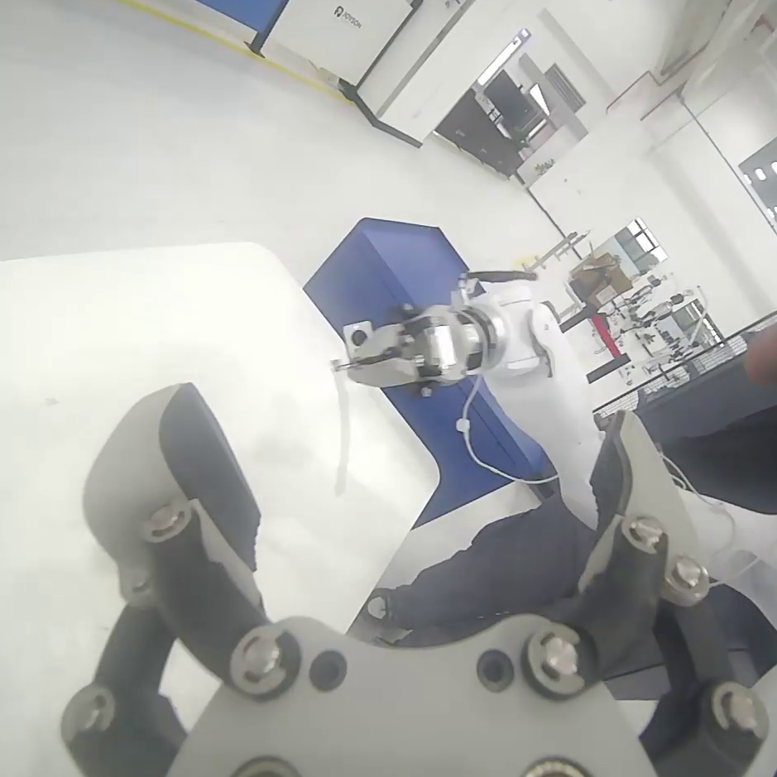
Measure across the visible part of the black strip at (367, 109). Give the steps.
Physical size ≈ 93.6 cm
Endpoints: (340, 86), (407, 143)
Size in the image = √((407 − 340)² + (143 − 86)²) = 88 px
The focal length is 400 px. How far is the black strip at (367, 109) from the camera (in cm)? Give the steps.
Distance from the camera = focal length × physical size / size in the image = 400 × 93.6 / 88 = 425.5 cm
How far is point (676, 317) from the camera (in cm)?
563.5
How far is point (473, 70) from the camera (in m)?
4.05
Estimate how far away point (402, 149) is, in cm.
444.2
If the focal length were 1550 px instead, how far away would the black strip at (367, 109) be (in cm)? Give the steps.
Distance from the camera = focal length × physical size / size in the image = 1550 × 93.6 / 88 = 1648.6 cm
